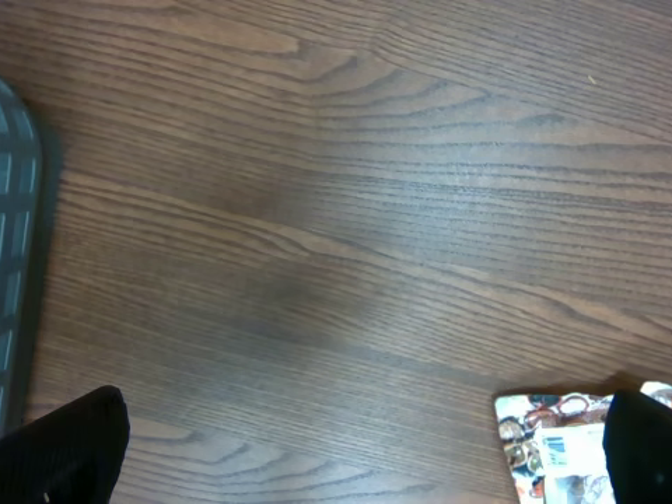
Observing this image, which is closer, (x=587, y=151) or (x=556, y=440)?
(x=587, y=151)

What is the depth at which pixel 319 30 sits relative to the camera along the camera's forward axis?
0.30 meters

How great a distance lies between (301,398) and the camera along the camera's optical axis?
33.4 centimetres

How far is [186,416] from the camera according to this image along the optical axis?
338 millimetres

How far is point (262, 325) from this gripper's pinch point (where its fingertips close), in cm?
24.1

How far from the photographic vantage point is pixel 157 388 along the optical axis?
0.34 metres

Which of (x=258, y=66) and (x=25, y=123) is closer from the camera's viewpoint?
(x=25, y=123)

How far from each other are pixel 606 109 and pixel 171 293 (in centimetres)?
33.0

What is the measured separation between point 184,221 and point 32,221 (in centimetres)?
8.7

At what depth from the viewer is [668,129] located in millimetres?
303

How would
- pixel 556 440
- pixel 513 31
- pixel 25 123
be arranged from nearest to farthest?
pixel 25 123 → pixel 513 31 → pixel 556 440

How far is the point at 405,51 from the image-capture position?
0.30 meters

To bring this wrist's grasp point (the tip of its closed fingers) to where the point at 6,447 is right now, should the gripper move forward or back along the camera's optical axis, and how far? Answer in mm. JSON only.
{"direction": "back", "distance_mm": 24}

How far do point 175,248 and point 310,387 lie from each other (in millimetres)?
138

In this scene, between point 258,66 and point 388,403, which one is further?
point 388,403

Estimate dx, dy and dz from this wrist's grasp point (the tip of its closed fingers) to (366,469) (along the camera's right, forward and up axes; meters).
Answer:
(0.019, 0.244, -0.130)

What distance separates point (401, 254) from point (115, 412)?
245mm

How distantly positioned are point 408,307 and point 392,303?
11mm

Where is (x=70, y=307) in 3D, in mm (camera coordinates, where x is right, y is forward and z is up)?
(-188, 331, -39)

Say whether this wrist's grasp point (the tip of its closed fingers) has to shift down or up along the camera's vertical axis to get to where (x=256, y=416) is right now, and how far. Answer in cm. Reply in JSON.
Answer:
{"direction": "down", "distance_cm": 8.7}

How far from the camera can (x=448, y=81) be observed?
0.30m

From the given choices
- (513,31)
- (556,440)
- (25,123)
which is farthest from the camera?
(556,440)

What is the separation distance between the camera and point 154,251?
1.064 ft

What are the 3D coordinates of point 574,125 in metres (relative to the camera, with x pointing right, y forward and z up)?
(0.165, 0.305, 0.088)

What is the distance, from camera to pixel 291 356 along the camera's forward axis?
33.0cm

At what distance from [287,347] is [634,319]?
25.4cm

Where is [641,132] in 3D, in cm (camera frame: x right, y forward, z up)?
(21.3, 30.4, 8.3)
